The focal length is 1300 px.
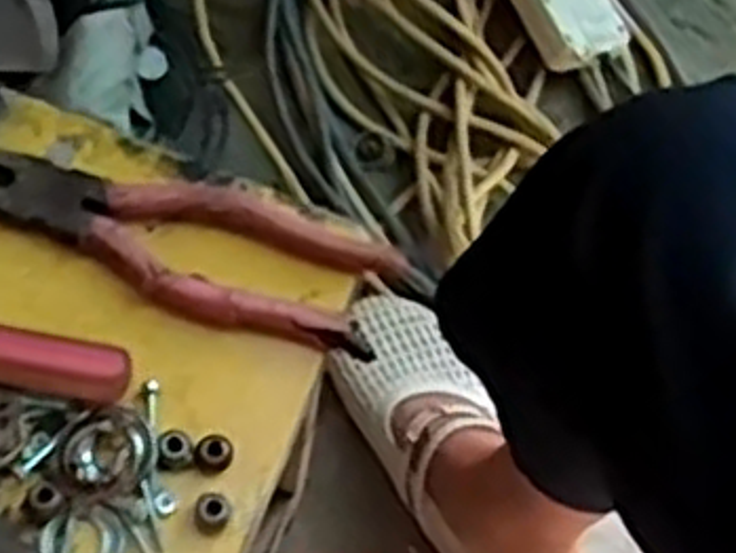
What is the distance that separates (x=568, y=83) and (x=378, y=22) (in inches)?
6.52

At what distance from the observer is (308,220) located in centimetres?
53.5

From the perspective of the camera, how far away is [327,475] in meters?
0.955

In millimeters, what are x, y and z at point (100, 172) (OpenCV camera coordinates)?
(-113, -44, 543)

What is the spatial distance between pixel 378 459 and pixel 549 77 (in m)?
0.358

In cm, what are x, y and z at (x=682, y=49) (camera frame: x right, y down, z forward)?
(26.6, -19.2, 111.8)

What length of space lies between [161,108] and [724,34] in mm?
482

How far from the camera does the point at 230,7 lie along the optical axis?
3.669 feet

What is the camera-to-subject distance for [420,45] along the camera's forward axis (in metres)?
1.072

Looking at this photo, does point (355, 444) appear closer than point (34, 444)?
No

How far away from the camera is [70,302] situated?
0.525m

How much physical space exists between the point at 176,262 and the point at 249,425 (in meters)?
0.076

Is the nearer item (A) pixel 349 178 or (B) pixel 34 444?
(B) pixel 34 444

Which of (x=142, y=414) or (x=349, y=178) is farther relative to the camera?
(x=349, y=178)

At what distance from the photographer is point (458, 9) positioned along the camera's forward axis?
1.101m

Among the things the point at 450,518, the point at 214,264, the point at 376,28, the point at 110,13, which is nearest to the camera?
the point at 214,264

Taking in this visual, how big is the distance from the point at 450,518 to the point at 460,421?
0.067 m

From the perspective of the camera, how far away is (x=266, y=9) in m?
1.100

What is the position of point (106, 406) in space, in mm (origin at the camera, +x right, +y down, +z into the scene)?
(-101, 50, 496)

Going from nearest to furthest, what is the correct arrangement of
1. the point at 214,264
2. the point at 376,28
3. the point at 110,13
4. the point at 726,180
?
the point at 726,180 → the point at 214,264 → the point at 110,13 → the point at 376,28

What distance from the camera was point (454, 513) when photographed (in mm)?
883

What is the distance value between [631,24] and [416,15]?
185 millimetres

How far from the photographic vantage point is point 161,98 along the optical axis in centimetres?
104.6
